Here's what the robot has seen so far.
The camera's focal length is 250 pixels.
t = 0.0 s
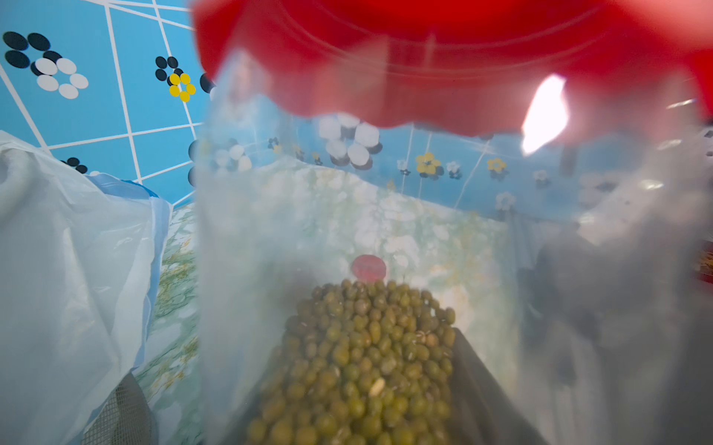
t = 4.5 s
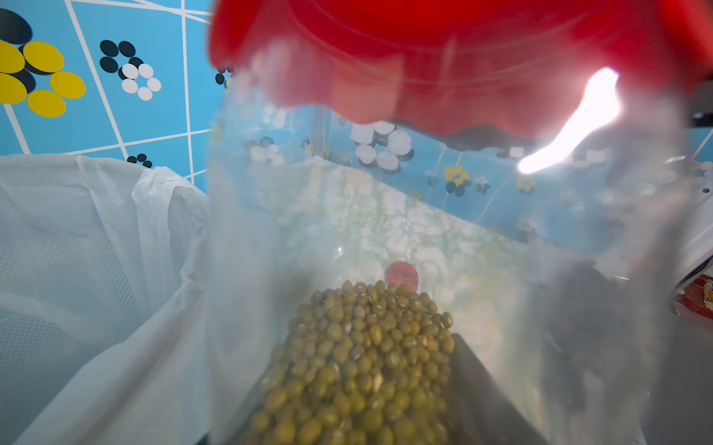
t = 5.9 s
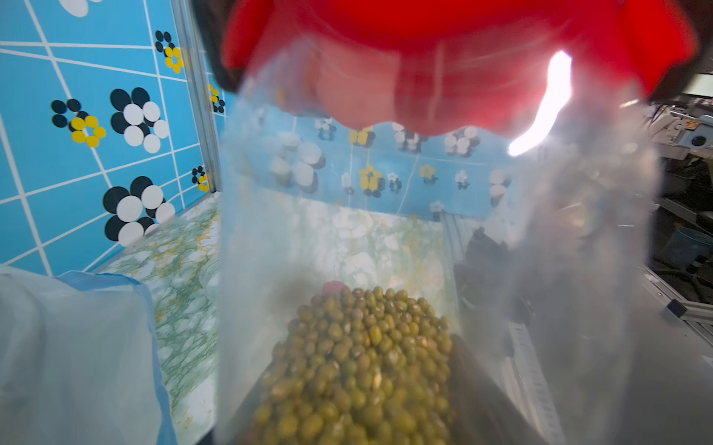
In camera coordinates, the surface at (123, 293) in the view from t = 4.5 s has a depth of 23.1 cm.
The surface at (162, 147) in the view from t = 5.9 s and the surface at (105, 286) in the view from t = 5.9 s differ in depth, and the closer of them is the surface at (105, 286) in the view from t = 5.9 s.
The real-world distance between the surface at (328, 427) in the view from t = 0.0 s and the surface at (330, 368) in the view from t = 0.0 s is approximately 0.8 cm.
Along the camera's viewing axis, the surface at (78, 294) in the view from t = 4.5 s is 22.0 cm out.
